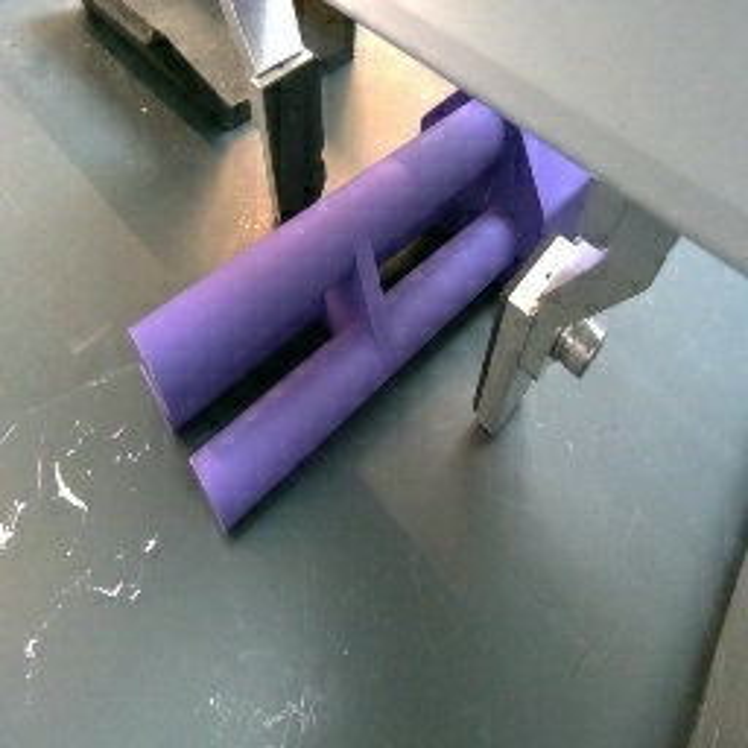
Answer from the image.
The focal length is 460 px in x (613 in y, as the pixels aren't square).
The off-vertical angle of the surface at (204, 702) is 90°.
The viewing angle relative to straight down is 38°.
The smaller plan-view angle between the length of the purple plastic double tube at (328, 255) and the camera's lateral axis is 41°.
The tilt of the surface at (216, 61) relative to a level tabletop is 0°.
